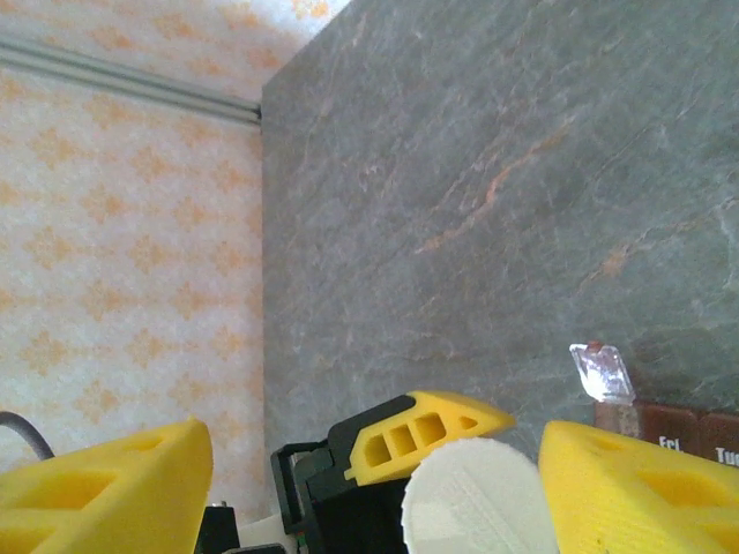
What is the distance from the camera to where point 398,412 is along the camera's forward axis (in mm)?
178

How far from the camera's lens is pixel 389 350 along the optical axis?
0.462 m

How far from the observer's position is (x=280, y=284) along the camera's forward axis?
2.183 ft

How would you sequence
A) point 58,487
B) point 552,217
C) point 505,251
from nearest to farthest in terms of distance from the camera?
point 58,487, point 552,217, point 505,251

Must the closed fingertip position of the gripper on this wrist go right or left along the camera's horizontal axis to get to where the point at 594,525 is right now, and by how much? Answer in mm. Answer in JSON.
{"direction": "right", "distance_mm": 35}

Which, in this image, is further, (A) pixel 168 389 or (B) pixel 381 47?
(A) pixel 168 389

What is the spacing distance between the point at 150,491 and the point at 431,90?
16.51 inches

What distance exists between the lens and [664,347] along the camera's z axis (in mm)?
262

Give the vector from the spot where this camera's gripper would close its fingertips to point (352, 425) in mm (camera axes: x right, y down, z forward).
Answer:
(-9, 26, 89)

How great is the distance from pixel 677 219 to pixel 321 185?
409 mm

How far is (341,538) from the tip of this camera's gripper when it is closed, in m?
0.112

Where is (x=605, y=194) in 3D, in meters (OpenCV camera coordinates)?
(0.151, -0.051, 0.292)

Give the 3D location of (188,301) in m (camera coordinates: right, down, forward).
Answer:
(-0.298, 0.046, 0.723)

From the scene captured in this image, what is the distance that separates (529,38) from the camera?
0.340 m

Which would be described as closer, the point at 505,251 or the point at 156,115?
the point at 505,251

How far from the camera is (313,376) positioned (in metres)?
0.583

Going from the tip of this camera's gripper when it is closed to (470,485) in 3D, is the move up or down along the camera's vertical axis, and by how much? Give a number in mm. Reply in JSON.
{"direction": "down", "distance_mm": 21}

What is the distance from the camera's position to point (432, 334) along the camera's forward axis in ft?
1.357

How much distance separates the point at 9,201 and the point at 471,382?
633mm

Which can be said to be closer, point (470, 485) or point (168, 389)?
point (470, 485)

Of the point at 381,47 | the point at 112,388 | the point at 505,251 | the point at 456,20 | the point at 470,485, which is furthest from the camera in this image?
the point at 112,388

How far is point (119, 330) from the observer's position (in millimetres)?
658

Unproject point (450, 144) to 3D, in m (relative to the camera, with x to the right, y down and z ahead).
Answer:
(0.069, -0.115, 0.403)

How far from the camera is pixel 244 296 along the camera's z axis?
0.778 m

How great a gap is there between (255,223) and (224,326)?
7.40 inches

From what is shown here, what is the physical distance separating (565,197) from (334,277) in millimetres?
303

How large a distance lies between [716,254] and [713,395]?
0.252 feet
